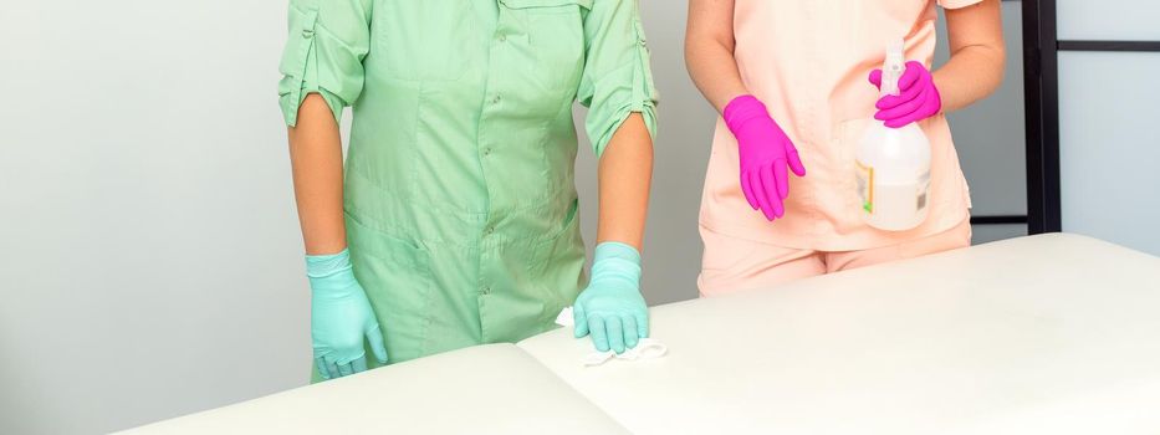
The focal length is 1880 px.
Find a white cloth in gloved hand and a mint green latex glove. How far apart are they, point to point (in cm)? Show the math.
White cloth in gloved hand: at (629, 354), depth ≈ 293.8 cm
Mint green latex glove: at (341, 317), depth ≈ 331.1 cm
Offset across the image ≈ 50.0 cm
Depth offset = 331.1 - 293.8 = 37.3 cm
Straight-line distance = sqrt(offset across the image^2 + depth offset^2) = sqrt(50.0^2 + 37.3^2) = 62.4 cm
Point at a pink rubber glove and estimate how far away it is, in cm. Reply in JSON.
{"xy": [762, 155], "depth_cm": 335.7}
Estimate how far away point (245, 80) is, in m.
4.374
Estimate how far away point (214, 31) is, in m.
4.313
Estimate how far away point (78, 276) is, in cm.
431.6
